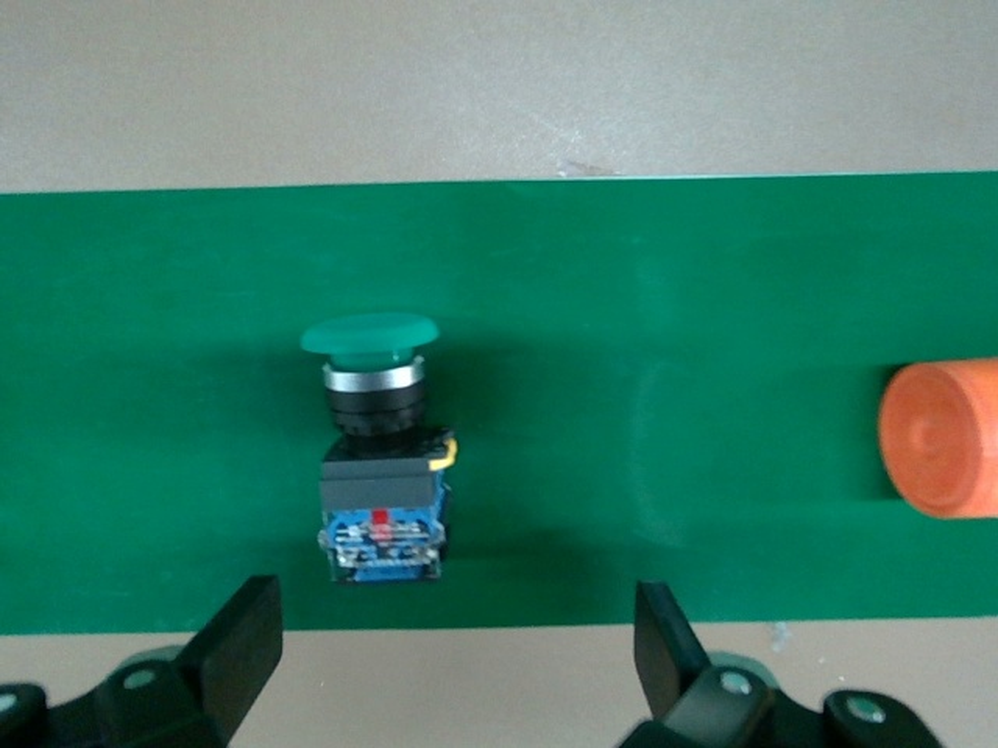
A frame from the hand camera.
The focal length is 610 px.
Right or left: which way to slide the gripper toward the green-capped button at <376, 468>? left
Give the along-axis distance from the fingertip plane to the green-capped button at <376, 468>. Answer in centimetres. ~0.6 centimetres
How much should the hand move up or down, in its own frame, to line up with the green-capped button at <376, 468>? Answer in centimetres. up: 3.4 centimetres
